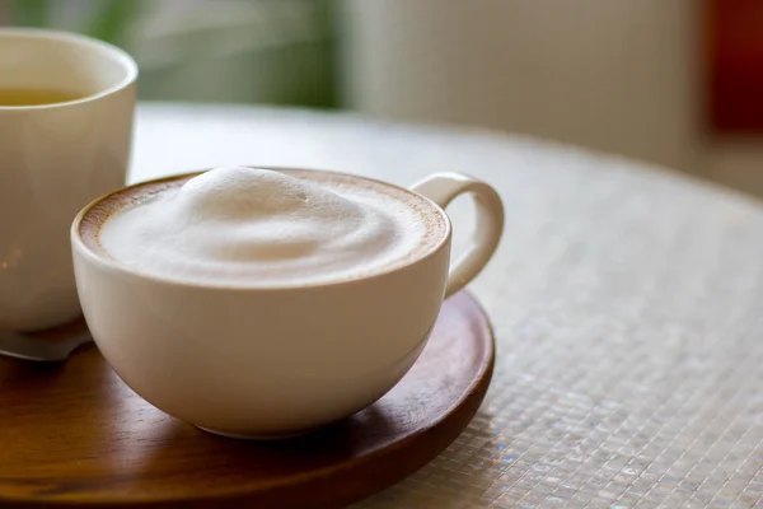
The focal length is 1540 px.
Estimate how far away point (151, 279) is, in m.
0.400
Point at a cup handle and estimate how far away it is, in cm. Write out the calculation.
Position in the image: (485, 222)
Edge pixels: (457, 173), (478, 272)
Apparent size = sqrt((478 - 457)**2 + (272 - 173)**2) = 101 px
True size ~ 3.3 cm
Distance = focal length * true size / apparent size = 1540 * 3.3 / 101 = 50.3 cm
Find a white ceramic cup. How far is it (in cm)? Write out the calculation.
Position in the image: (274, 328)
Edge pixels: (102, 351), (487, 260)
Apparent size = sqrt((487 - 102)**2 + (351 - 260)**2) = 396 px
True size ~ 10.6 cm
Distance = focal length * true size / apparent size = 1540 * 10.6 / 396 = 41.2 cm
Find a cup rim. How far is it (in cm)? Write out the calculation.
Position in the image: (253, 286)
Edge pixels: (74, 244), (448, 241)
Apparent size = sqrt((448 - 74)**2 + (244 - 241)**2) = 374 px
True size ~ 10.0 cm
Distance = focal length * true size / apparent size = 1540 * 10.0 / 374 = 41.2 cm
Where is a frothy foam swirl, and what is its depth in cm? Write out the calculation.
Position in the image: (262, 230)
Edge pixels: (99, 233), (425, 228)
Apparent size = sqrt((425 - 99)**2 + (233 - 228)**2) = 326 px
True size ~ 9.0 cm
Distance = focal length * true size / apparent size = 1540 * 9.0 / 326 = 42.5 cm
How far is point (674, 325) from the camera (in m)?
0.565
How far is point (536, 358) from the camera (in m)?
0.535
